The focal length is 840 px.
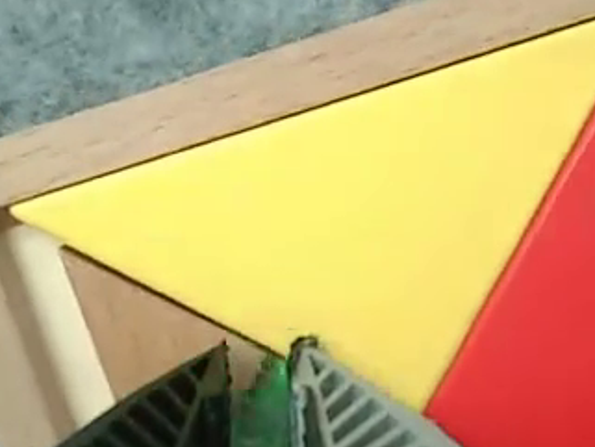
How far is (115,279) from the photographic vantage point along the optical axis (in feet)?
0.411

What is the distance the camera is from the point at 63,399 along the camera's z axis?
13.1 cm

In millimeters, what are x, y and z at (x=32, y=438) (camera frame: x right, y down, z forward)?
(-41, 34, 129)

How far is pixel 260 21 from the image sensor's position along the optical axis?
129 millimetres

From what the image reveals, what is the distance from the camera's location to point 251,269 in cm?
12.4

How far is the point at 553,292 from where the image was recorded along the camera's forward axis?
0.409 ft

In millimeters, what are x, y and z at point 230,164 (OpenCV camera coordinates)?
(-10, -9, 122)

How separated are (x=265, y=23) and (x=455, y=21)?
2.9cm

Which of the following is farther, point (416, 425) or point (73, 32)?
point (73, 32)

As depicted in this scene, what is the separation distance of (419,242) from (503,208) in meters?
0.013

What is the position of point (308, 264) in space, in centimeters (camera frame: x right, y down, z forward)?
(0.2, 0.6, 12.4)

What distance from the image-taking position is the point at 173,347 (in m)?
0.127

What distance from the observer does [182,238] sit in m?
0.124

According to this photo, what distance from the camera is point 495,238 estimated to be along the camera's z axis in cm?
12.4

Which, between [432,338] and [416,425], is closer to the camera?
[416,425]

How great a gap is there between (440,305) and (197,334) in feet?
0.121

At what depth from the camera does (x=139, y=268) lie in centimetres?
12.4

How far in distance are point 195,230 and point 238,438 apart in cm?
3.2

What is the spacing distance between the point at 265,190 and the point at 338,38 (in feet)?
0.079

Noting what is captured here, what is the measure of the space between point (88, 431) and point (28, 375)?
0.028 metres
